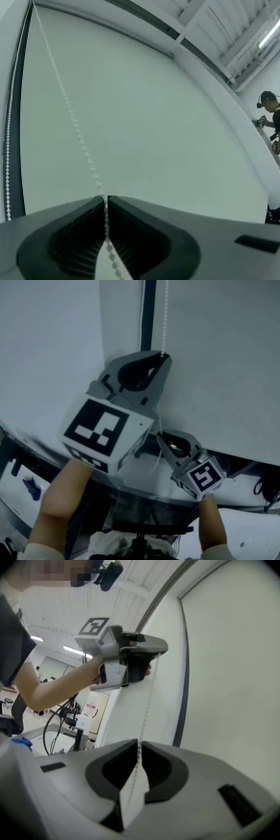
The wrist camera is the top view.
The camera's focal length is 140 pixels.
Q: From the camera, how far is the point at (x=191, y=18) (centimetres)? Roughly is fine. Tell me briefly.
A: The distance from the camera to the point at (x=191, y=18) is 131 cm.
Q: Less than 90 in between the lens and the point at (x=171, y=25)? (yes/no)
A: Yes
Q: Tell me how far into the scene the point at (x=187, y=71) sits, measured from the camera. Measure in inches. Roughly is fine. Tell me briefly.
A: The estimated depth of the point at (x=187, y=71) from the camera is 55 in.
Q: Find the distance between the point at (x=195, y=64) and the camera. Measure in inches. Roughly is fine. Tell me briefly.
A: In camera coordinates, the point at (x=195, y=64) has a depth of 54 in.
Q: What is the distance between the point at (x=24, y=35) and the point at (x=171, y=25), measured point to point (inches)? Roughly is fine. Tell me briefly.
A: The point at (x=24, y=35) and the point at (x=171, y=25) sit about 56 in from each other.
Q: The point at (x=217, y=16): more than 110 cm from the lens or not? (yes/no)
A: Yes
